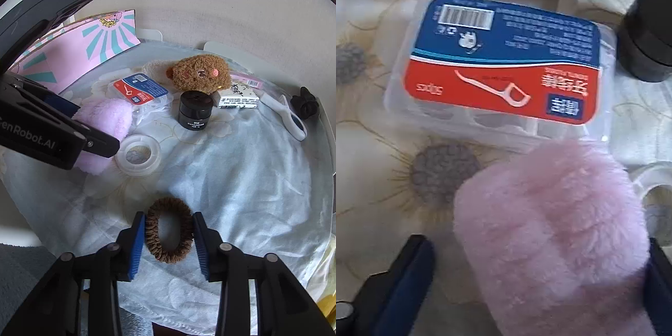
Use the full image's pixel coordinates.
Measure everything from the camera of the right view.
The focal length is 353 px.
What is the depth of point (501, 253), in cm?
10.0
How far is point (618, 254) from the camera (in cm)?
9.8
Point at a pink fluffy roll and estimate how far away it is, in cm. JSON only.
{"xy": [554, 254], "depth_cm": 9.9}
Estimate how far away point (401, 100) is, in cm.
13.1
